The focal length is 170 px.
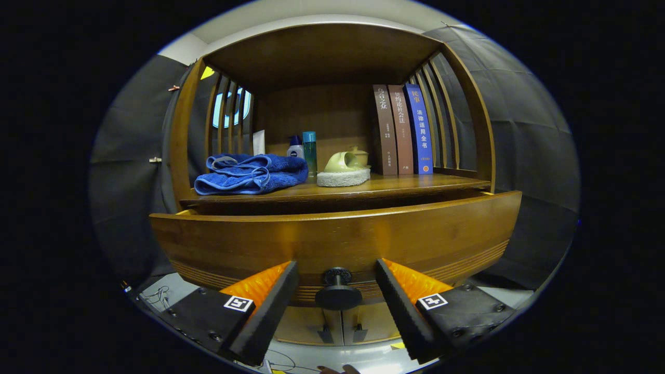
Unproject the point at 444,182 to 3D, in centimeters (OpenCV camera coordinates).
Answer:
(17.2, -2.2, 23.1)

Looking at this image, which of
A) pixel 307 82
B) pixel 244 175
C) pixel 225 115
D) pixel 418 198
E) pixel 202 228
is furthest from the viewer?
pixel 307 82

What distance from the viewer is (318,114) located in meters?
0.50

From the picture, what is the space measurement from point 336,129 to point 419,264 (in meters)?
0.49

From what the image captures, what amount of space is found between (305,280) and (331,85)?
0.62 meters

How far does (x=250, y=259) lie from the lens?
0.14m

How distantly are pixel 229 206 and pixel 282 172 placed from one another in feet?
0.38

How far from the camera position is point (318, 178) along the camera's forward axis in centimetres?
26.2

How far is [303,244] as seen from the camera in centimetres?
13.7

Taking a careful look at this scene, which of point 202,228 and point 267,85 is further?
point 267,85

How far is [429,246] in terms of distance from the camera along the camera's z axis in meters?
0.14

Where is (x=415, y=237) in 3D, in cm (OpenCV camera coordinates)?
(7.3, 4.5, 14.0)

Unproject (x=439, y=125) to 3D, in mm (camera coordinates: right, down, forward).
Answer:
(244, -184, 317)

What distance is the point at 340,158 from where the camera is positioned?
259 millimetres

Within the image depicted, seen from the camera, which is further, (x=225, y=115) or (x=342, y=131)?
(x=342, y=131)

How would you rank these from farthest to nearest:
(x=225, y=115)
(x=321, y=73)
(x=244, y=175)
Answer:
(x=321, y=73) > (x=225, y=115) > (x=244, y=175)

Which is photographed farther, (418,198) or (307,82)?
(307,82)

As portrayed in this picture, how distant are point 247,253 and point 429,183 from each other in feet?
0.83

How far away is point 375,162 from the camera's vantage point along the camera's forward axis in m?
0.46

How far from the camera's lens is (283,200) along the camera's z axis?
0.20m

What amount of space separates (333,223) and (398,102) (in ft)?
1.25

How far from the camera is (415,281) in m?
0.09

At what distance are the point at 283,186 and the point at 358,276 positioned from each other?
18.6 cm
